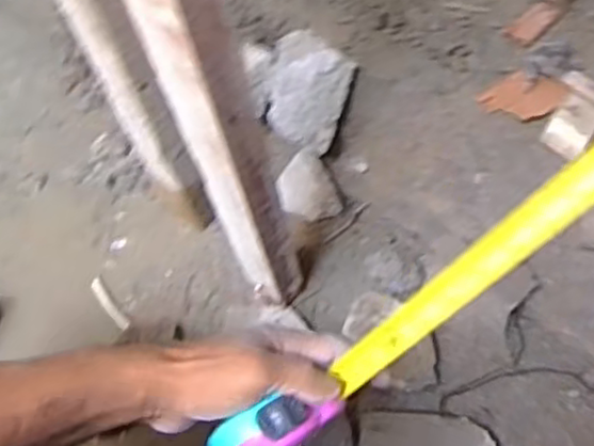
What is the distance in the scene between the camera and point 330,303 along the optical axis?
86.0cm

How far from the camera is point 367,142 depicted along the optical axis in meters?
0.92

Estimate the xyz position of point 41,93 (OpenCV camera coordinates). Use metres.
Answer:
(-0.347, -0.178, 1.057)

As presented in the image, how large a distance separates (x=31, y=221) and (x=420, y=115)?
505mm

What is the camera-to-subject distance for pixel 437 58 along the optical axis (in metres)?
0.92

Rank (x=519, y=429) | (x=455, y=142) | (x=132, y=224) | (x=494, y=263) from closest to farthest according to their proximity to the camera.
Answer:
(x=494, y=263), (x=519, y=429), (x=455, y=142), (x=132, y=224)

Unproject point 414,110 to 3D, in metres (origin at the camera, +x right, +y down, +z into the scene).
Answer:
(0.146, -0.139, 0.896)

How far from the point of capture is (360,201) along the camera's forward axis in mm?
903

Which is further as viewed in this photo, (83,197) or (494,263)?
(83,197)

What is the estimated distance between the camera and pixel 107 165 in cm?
98.7

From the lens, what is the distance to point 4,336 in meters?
0.89

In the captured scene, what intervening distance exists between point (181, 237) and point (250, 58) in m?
0.23

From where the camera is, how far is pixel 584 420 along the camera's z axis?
0.75m

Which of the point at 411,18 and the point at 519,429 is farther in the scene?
the point at 411,18

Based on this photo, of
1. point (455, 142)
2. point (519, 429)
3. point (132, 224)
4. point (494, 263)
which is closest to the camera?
point (494, 263)

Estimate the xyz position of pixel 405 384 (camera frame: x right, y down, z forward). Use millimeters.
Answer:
(120, 176, 791)

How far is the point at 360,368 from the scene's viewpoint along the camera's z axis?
494mm

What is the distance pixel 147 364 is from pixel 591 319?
0.51 meters

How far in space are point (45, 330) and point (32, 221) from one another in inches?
6.18

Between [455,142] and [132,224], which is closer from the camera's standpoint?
[455,142]

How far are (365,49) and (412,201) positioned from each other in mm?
219

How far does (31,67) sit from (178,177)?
38.8 cm

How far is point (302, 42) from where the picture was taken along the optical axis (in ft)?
2.95
